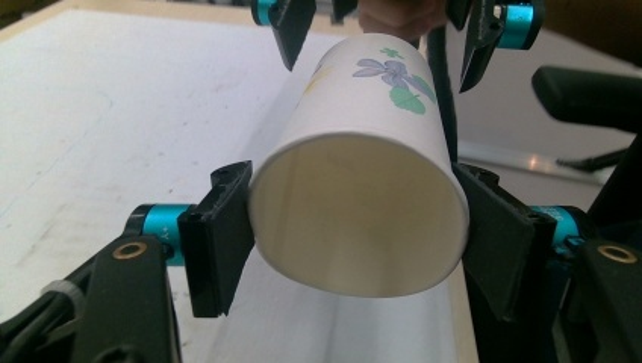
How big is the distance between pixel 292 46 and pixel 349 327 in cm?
15.0

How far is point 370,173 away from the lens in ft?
0.236

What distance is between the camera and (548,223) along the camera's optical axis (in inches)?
2.36

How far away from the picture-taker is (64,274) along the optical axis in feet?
0.643

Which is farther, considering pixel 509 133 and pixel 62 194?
pixel 509 133

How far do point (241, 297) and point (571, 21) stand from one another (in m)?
0.343

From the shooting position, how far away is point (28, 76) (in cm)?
34.3

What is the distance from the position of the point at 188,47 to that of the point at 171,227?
1.302ft

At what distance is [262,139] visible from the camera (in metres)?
0.288

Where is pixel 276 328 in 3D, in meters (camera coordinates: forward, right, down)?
(0.180, -0.025, 0.081)

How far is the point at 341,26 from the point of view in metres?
0.473

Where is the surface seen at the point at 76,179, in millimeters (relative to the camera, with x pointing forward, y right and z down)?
(248, -186, -1)

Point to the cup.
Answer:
[356,220]

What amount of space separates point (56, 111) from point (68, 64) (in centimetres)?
9.4

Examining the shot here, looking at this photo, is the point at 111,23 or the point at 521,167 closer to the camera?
the point at 111,23

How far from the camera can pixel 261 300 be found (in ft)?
0.625

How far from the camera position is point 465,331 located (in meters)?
0.184

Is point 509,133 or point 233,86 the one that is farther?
point 509,133
